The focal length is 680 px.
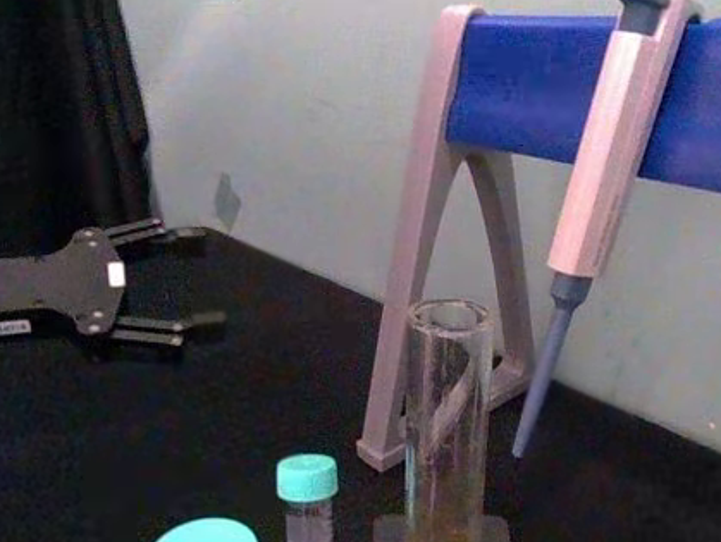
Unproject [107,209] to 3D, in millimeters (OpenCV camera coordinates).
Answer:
(-358, -87, 1000)

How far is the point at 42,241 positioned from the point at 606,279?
81.4cm

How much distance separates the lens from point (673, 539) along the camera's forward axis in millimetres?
355

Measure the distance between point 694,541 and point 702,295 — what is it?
152mm

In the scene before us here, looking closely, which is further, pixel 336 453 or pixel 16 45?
pixel 16 45

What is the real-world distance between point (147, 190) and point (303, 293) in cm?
44.1

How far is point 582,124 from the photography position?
0.316 meters

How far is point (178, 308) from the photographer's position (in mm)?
683

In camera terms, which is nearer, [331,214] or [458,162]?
[458,162]

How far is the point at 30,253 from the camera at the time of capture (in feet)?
3.226

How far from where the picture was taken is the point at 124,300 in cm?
39.2

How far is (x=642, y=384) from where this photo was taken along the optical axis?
464mm

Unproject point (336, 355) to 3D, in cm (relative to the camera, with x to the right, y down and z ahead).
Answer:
(-2.0, 7.2, 57.6)

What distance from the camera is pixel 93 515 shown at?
1.315 ft

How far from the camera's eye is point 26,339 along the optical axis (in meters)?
0.382

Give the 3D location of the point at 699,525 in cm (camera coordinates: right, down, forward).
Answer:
(19.4, 14.5, 36.3)

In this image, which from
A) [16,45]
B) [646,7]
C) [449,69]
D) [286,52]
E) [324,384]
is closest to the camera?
[646,7]

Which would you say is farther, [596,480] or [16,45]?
[16,45]

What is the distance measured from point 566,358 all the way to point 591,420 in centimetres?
5.9

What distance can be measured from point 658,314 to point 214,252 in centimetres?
54.9

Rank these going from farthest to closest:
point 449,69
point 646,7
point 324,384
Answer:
1. point 324,384
2. point 449,69
3. point 646,7

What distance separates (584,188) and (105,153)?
2.745 feet

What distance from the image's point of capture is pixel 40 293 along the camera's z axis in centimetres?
37.9
